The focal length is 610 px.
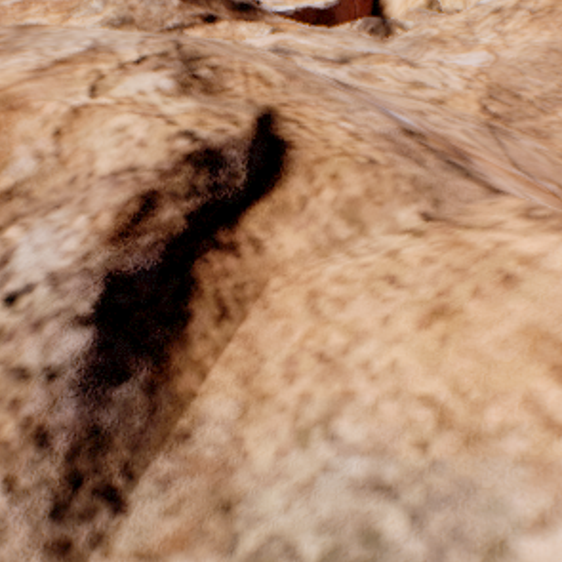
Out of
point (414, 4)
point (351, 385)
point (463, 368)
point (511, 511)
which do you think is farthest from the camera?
point (414, 4)

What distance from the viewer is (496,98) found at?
9.94m

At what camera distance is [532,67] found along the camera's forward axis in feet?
36.0

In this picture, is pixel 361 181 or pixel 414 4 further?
pixel 414 4

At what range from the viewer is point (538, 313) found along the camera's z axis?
3595 millimetres

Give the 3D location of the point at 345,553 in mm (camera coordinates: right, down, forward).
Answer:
(335, 1422, 3213)

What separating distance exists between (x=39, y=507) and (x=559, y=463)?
2.83 meters

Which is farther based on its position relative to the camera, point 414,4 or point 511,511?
point 414,4

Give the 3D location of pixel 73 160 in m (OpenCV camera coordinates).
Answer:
(-1.75, -1.01, 5.08)

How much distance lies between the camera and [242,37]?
19528 millimetres

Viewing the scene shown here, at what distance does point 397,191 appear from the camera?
5.08 metres

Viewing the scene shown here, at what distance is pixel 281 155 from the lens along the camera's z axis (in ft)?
16.9

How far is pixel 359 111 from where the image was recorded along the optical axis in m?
6.14

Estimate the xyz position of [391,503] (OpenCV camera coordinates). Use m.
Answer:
(0.58, 1.18, 3.26)

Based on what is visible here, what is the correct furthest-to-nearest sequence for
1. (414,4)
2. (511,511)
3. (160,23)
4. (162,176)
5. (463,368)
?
(414,4) > (160,23) > (162,176) > (463,368) > (511,511)

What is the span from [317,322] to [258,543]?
1447 mm

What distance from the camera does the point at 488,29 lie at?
1363 centimetres

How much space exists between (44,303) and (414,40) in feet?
41.9

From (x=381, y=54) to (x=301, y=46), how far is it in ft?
5.81

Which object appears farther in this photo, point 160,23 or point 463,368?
point 160,23

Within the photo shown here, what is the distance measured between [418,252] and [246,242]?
51.2 inches

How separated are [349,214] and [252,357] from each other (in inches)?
58.6

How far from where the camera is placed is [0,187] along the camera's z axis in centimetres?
494
